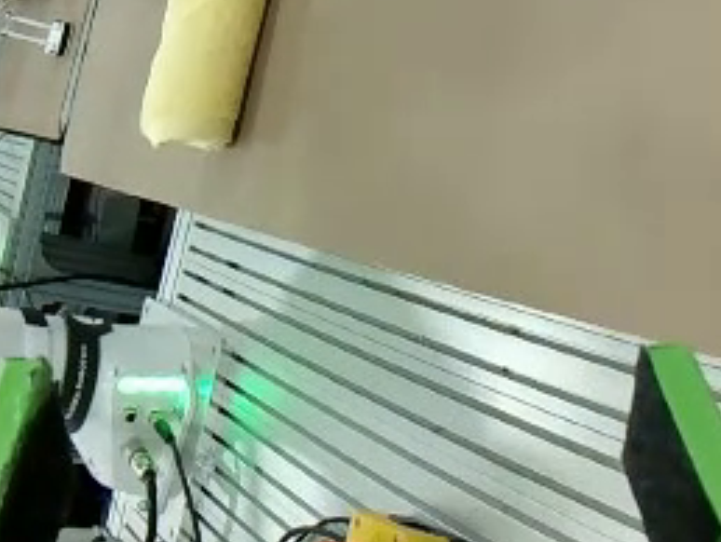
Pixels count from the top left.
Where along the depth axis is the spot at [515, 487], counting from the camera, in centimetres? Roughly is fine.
68
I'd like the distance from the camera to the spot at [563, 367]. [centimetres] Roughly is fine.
66
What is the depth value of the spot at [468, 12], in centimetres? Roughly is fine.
57
